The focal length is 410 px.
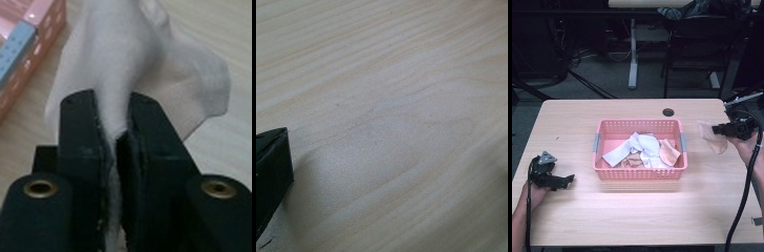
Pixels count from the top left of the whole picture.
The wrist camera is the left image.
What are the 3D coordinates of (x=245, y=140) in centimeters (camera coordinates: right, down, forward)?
(8.1, 0.9, 29.6)

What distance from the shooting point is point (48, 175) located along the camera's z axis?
7.5 centimetres

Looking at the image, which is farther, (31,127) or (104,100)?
(31,127)

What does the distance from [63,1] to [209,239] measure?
24.0 centimetres

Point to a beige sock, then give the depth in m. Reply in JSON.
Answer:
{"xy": [134, 51], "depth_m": 0.119}

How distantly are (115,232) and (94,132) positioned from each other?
0.02m

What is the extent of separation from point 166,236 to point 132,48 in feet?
0.19

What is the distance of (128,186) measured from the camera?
0.09m

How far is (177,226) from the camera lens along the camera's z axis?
8.1 centimetres

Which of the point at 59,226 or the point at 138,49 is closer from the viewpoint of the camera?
the point at 59,226

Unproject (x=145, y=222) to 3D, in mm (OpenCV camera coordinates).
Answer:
(3, 18, 80)

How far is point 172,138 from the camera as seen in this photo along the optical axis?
0.278 feet

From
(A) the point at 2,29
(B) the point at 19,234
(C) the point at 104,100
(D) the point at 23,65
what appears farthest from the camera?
(A) the point at 2,29

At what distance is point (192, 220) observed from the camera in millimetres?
70

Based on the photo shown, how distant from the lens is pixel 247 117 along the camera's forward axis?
0.30 metres

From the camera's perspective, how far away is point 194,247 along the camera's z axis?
7.4cm

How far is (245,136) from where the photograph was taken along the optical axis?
297mm

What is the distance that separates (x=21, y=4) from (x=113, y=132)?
0.25m
